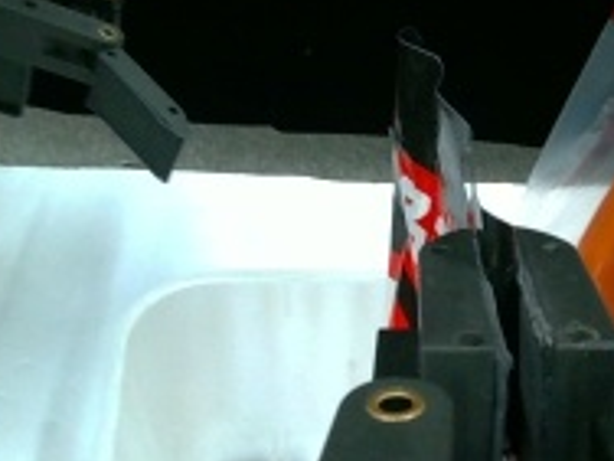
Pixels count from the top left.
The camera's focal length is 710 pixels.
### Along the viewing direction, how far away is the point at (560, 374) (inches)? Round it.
Looks like 3 in.

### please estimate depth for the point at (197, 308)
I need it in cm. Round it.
Looks like 21 cm.

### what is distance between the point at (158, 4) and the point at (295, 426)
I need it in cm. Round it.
Close to 94 cm.

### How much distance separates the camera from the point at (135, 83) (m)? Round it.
I'd estimate 0.24 m.

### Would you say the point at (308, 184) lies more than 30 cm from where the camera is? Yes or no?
Yes

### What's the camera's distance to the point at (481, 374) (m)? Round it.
Somewhere near 0.07 m.

